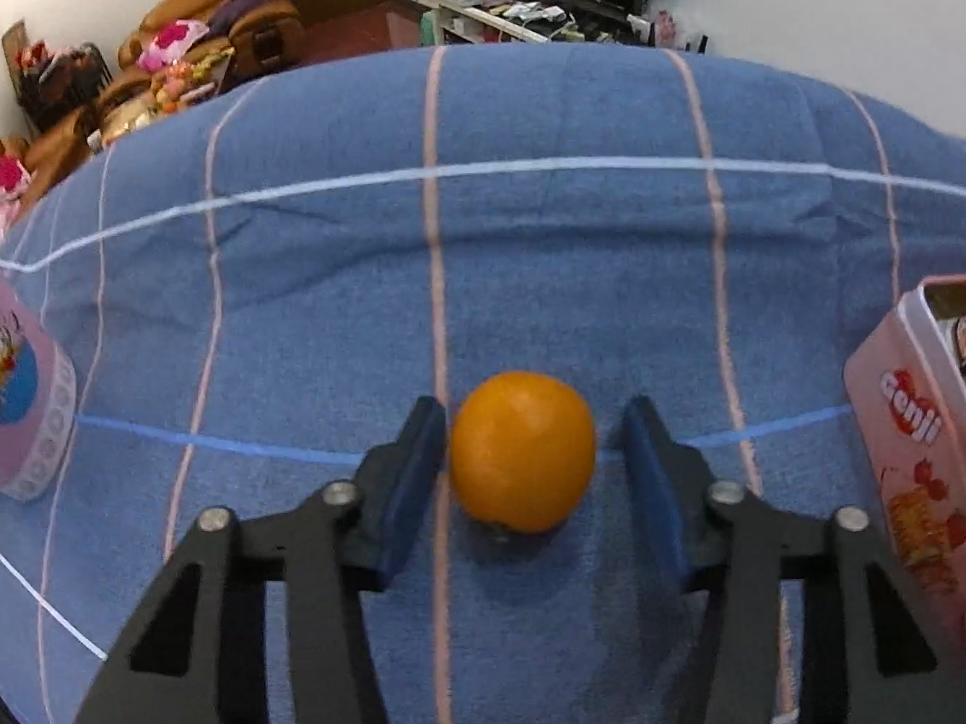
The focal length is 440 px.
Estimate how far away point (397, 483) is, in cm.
8.1
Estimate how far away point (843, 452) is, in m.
0.115
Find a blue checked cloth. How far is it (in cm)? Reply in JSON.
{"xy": [545, 252], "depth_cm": 13.8}
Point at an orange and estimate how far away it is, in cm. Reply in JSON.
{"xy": [521, 452], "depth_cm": 9.4}
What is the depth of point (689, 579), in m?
0.062
